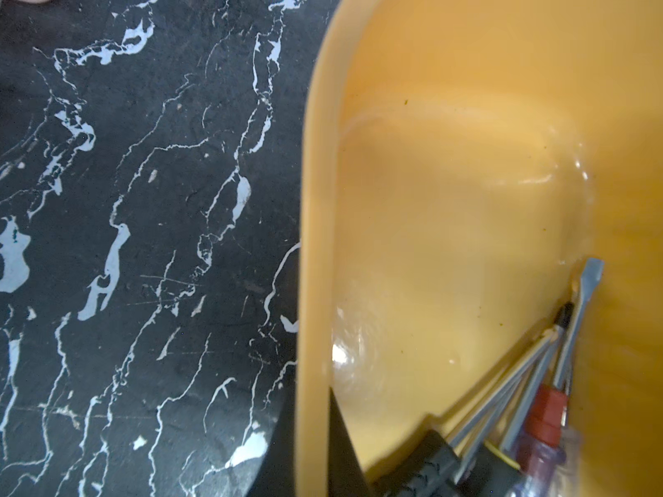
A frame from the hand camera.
1. From where this photo was taken, how far away is the surface at (191, 342)? Answer in millimeters. Digits only.
147
2. What's the range from the camera to the surface at (54, 51)? Answer in millimeters. Digits only.
164
3. Can you measure the surface at (251, 474) to the surface at (581, 408)? Answer in millimeters. Digits only.
170
4. Please verify whether the lens is less than 110 millimeters from the surface at (70, 314). Yes or no?
No.
5. Camera-to-surface at (581, 408) range? Answer in millimeters. Digits only.
150
6. What depth would a depth sensor at the camera report for the surface at (516, 353)? Answer in millimeters. Digits only.
156
7. So how far is the surface at (70, 314) from the surface at (54, 51)? Answer in millimeters. Digits only.
158
